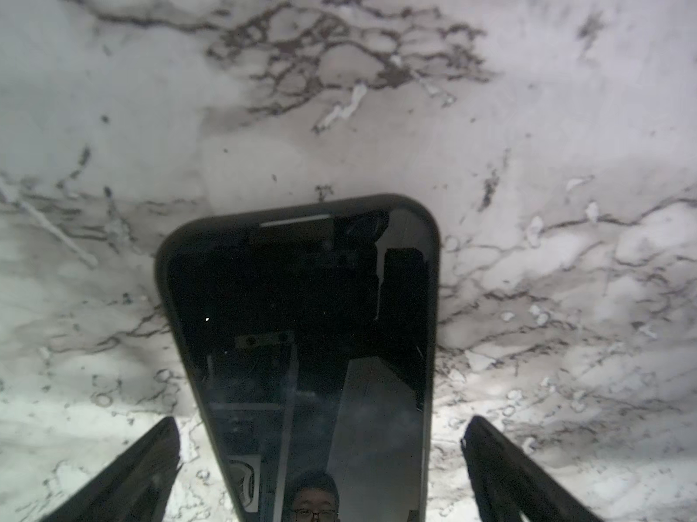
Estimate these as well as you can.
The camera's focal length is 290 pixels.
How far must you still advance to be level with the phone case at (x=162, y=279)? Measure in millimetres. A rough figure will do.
Around 11 mm forward.
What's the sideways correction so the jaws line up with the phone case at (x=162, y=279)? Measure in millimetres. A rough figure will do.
I'd say 43 mm to the left.
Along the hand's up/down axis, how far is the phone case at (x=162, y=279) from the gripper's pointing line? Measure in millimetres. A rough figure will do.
Approximately 48 mm up.
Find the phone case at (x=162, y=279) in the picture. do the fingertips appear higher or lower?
The fingertips are lower in the picture.
